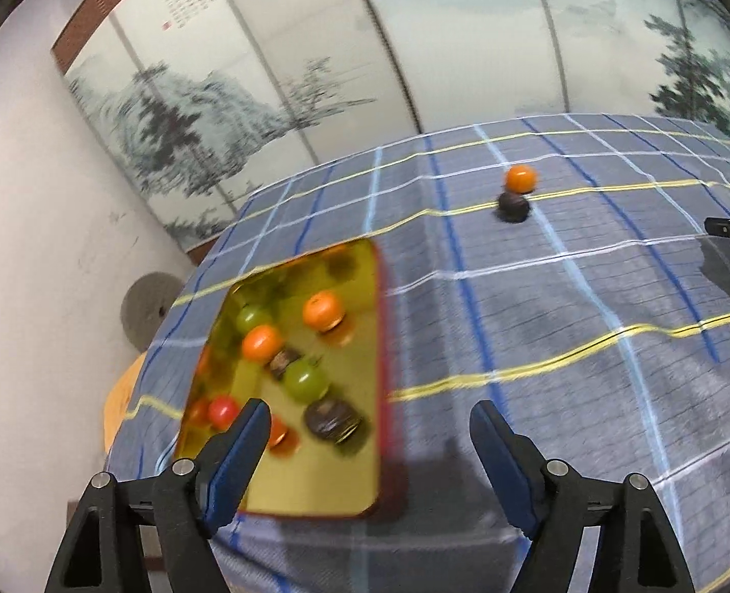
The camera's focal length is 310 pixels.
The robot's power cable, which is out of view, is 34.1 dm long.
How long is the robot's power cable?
34.1 dm
Quick one: depth of the gold-lined tin box at (316, 493) in inches? Format: JSON
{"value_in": 7.5}
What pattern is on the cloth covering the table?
Plaid of crossing lines
I'd like to know which is nearer the camera: point (208, 297) or the dark brown fruit at (514, 206). Format: JSON
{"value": "dark brown fruit at (514, 206)"}
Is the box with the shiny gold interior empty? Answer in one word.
No
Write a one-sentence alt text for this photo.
Two black gripper fingers reach over a cloth-covered table holding an open box of colorful round fruit, with a painted landscape behind.
what's the real distance the painted folding screen at (316, 76) to point (163, 430)
(in inches) Format: JSON
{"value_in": 42.8}
